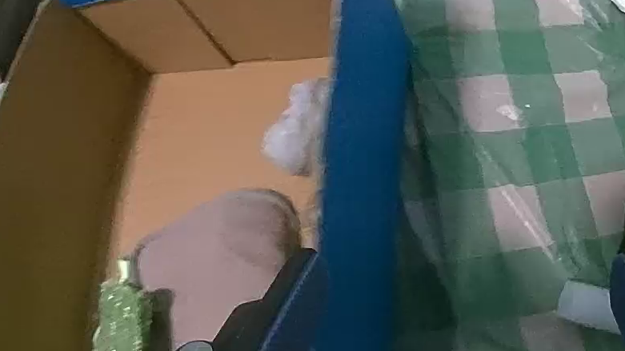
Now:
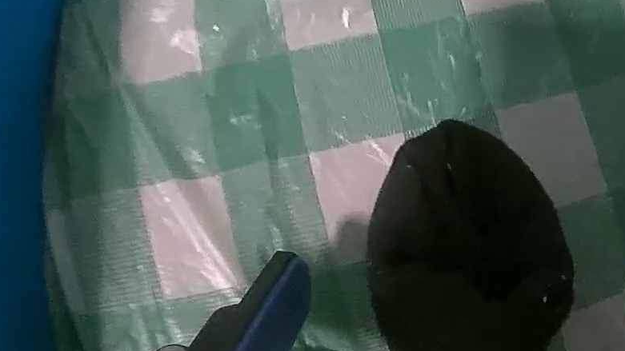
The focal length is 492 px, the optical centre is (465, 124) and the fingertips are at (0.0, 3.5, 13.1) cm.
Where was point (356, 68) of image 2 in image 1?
[603, 134]
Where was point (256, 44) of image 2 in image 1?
[549, 117]
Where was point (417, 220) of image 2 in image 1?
out of view
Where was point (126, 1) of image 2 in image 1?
[462, 83]
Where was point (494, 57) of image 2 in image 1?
out of view
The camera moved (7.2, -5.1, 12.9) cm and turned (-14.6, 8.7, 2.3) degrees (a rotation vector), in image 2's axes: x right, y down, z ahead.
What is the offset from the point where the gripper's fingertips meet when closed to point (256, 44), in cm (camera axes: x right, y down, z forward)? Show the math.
In image 1: (549, 117)
Lens distortion: too large to triangulate
Depth ~ 14.7 cm
Right of the camera ~ -6.7 cm
Down from the camera ~ -2.6 cm
From the fingertips = (right, down, depth) - fingertips = (-6.7, -2.6, 14.7) - (0.0, 3.5, 13.1) = (-6.7, -6.1, 1.6) cm
Would the fingertips close on that exact spot? no
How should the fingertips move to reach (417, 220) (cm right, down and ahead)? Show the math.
In image 1: out of view, so can't triangulate
Depth ~ 11.2 cm
Right of the camera = (x - centre x) * depth / focal length = (417 - 465) * 11.2 / 492 = -1.1 cm
Down from the camera = (y - centre y) * depth / focal length = (220 - 124) * 11.2 / 492 = 2.2 cm
From the fingertips = (right, down, depth) - fingertips = (-1.1, 2.2, 11.2) - (0.0, 3.5, 13.1) = (-1.1, -1.3, -1.9) cm
Would the fingertips close on that exact spot? maybe
